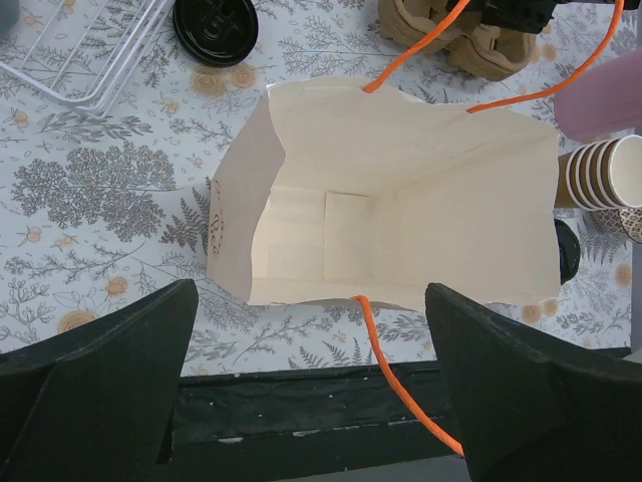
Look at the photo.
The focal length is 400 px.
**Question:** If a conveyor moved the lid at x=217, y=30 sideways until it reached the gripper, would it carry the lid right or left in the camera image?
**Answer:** right

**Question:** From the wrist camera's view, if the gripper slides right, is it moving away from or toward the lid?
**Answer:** away from

